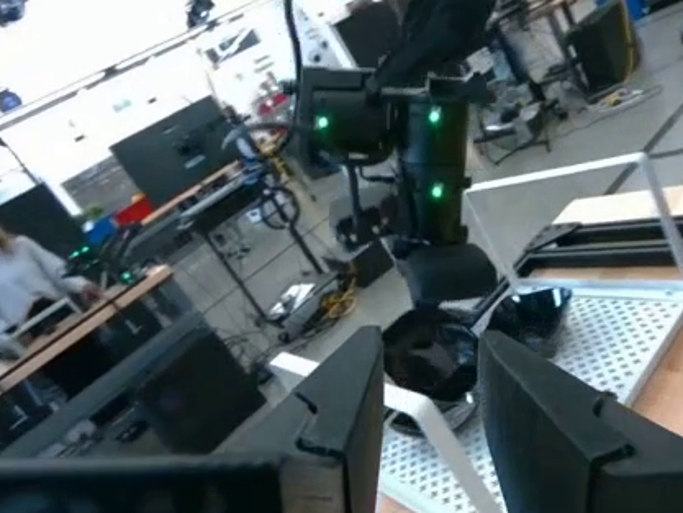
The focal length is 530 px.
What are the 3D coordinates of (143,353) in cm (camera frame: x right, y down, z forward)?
(-100.5, 49.4, 279.1)

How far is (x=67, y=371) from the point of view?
297.0 cm

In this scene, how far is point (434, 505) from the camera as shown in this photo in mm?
442

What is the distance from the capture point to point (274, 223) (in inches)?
141.51

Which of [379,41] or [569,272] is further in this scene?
[379,41]

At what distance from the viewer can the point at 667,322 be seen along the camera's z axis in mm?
462

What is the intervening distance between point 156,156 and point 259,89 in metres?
2.172

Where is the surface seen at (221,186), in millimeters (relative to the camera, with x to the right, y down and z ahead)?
(-749, -446, 3437)

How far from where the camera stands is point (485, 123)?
13.767 ft

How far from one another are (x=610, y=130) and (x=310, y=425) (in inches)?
148.78

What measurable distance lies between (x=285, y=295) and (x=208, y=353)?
3.076 ft

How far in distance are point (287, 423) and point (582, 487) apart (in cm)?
3.7

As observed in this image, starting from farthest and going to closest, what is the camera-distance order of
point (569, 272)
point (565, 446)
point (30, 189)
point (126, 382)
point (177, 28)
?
1. point (177, 28)
2. point (30, 189)
3. point (126, 382)
4. point (569, 272)
5. point (565, 446)

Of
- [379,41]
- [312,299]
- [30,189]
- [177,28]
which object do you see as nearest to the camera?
[312,299]

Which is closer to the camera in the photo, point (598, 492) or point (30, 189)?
point (598, 492)

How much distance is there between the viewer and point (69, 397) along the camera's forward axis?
9.653 feet

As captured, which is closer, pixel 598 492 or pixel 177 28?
pixel 598 492

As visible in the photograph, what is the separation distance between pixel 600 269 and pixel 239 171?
2942 mm

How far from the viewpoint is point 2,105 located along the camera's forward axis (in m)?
4.082

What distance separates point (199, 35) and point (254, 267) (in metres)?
2.169

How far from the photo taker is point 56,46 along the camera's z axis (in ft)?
13.793

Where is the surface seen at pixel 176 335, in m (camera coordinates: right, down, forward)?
(-0.846, 0.406, 2.809)

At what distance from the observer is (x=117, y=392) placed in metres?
2.706
